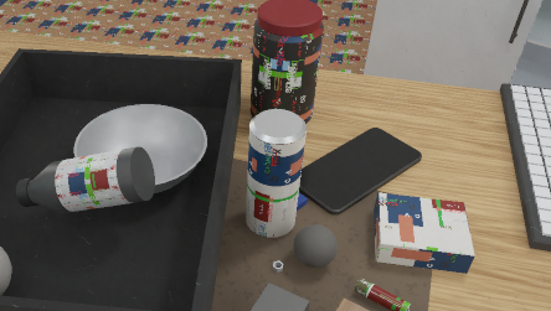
<question>The point at x=112, y=233 vs the bowl at pixel x=150, y=131, which is nearer the lens? Tell me briefly.</question>
<answer>The point at x=112, y=233.</answer>
<question>So how far away from us is the point at x=536, y=146 in this picture in cm? Answer in a sentence.</question>
<answer>It's roughly 73.1 cm from the lens.</answer>
<question>If I'm looking through this camera, how far away is the point at x=140, y=258 in cm? Answer in a sentence.</question>
<answer>I'd say 57.0 cm.</answer>
<question>Estimate how far from the lens the point at x=60, y=195 is. Answer in cm. Tell me briefly.</question>
<answer>Approximately 53.9 cm.</answer>
<question>The point at x=24, y=157 is further than the point at x=354, y=268 by how much in cm? Answer in a sentence.</question>
<answer>The gap is 9.2 cm.</answer>
